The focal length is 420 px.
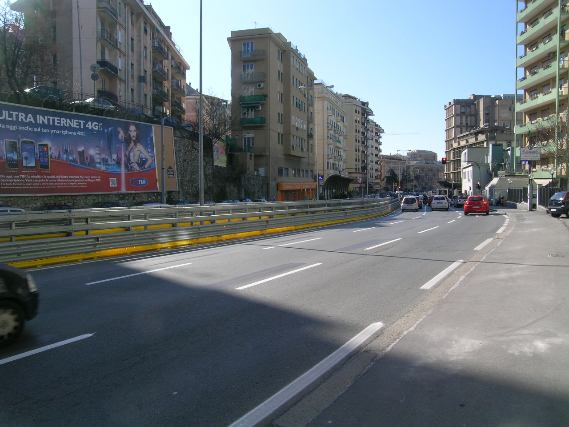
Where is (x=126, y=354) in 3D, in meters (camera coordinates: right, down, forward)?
(-1.79, 1.60, 4.77)

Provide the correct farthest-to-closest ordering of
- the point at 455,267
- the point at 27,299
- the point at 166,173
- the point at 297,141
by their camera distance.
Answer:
the point at 297,141
the point at 166,173
the point at 455,267
the point at 27,299

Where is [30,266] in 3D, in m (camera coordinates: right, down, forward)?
(-6.40, 1.33, 10.63)

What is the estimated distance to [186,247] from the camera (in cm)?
1446

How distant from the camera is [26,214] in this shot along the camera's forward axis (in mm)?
11141

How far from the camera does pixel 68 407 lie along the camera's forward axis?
11.9 ft

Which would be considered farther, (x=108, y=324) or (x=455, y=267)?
(x=455, y=267)

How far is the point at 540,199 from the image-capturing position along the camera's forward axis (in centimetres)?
3862

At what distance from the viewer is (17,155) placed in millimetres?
24344

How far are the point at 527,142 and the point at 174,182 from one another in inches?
1729

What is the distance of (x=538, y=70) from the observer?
49688 mm

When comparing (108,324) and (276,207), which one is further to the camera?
(276,207)

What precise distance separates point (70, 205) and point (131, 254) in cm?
1656

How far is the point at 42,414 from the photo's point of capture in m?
3.51

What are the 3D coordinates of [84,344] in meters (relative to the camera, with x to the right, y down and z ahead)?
(-2.42, 1.59, 5.10)

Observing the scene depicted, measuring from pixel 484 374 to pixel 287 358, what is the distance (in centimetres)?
199

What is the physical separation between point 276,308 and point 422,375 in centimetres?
287

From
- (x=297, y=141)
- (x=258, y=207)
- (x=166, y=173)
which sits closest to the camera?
(x=258, y=207)

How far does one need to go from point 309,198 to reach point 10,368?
65.3 metres

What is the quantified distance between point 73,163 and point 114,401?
27246mm

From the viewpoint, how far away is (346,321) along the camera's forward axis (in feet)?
19.4

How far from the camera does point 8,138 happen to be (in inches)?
941

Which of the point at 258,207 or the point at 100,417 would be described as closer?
the point at 100,417
